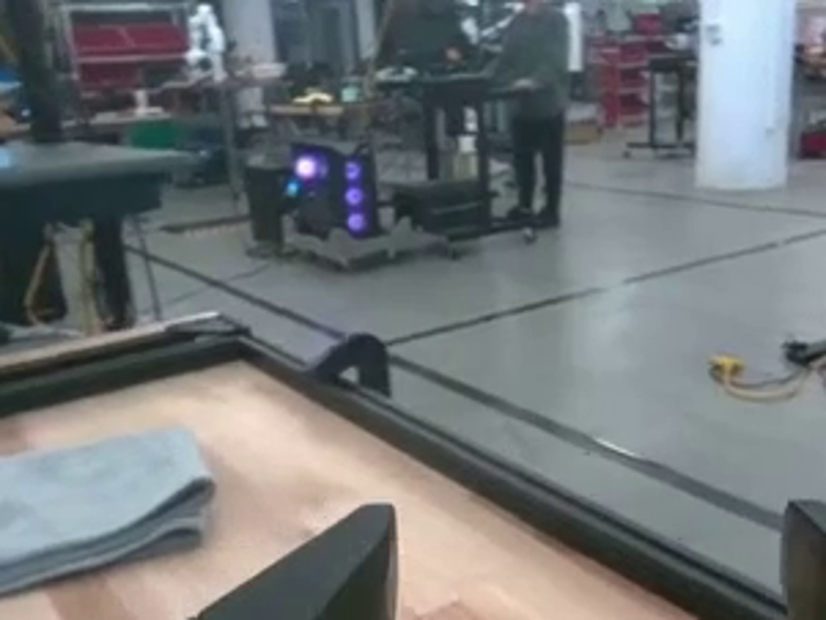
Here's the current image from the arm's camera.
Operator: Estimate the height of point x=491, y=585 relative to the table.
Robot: Its height is 0 millimeters.
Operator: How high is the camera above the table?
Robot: It's 255 millimeters up.
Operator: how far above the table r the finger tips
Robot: The drop is 198 millimeters.
